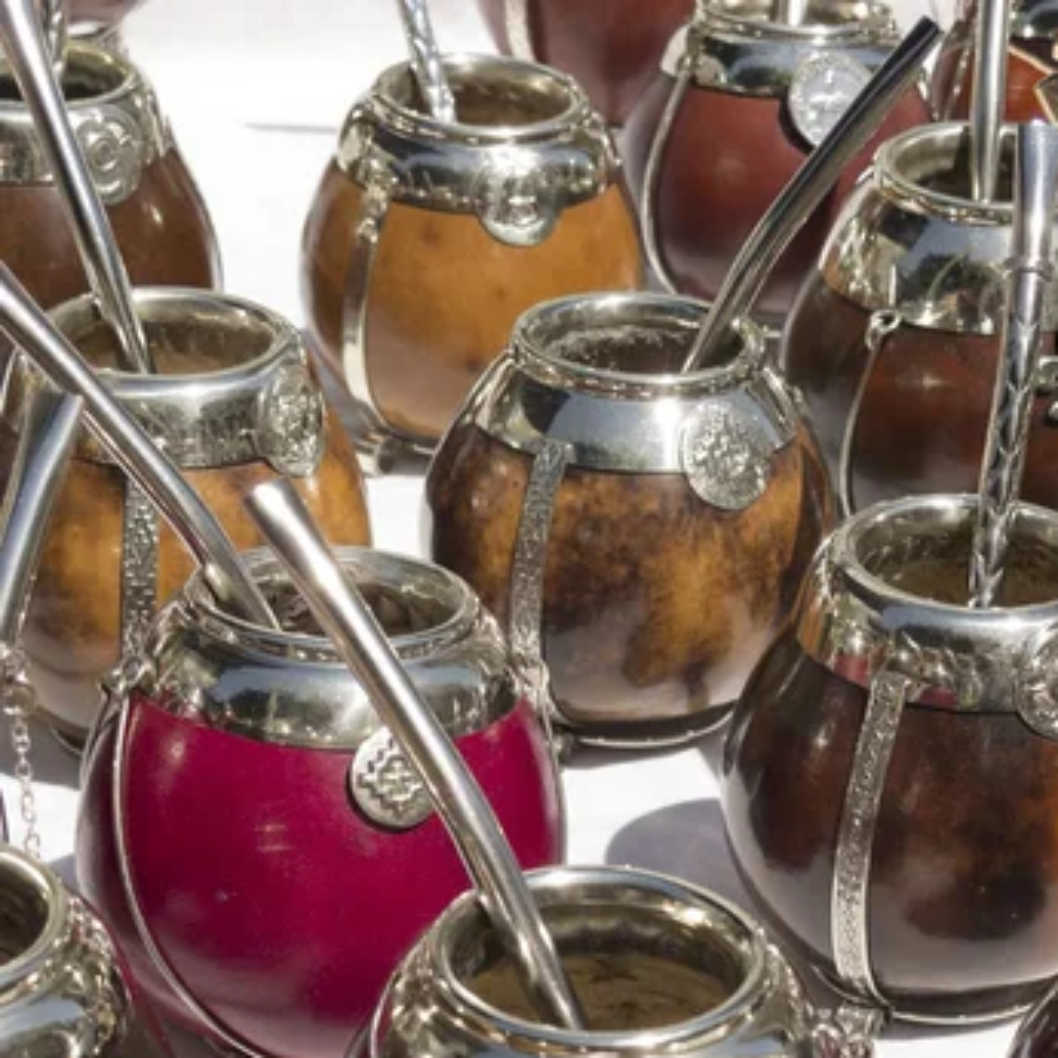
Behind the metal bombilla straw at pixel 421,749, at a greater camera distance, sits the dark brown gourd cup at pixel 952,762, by 12 cm.
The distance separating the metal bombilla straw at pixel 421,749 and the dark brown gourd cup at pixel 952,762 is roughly 15 cm.
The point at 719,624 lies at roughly 99 cm from the camera.
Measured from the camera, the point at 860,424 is 108 cm away.
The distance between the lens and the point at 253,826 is 84 cm.
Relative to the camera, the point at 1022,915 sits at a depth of 88 cm.
